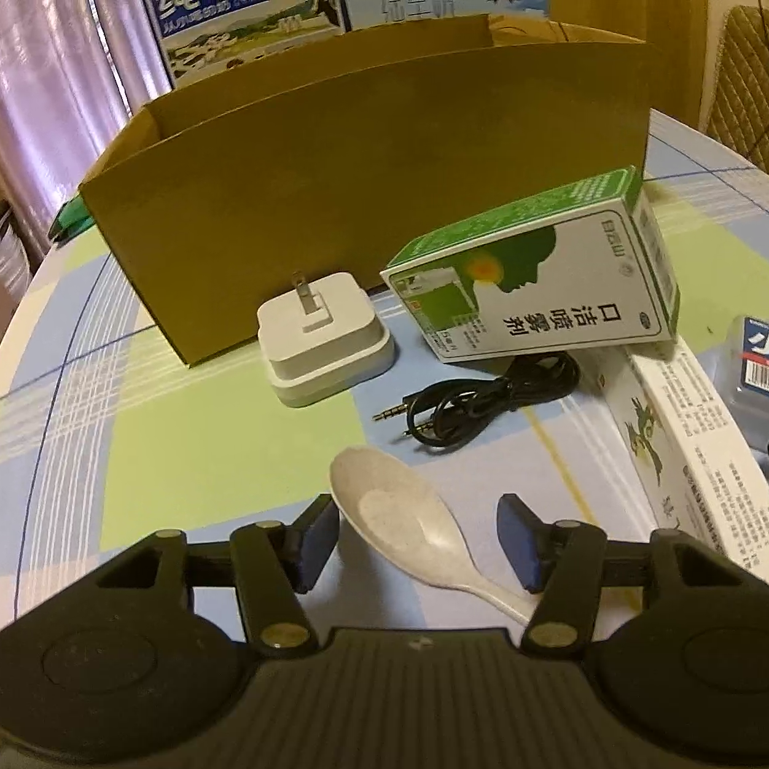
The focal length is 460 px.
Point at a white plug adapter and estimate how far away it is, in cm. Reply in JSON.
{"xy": [322, 333], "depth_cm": 20.8}
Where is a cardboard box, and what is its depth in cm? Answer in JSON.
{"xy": [312, 159], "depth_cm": 19.2}
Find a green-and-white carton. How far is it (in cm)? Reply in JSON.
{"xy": [568, 267], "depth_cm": 14.7}
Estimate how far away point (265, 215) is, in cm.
20.3
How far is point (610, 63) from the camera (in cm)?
20.0
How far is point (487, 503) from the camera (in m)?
0.172
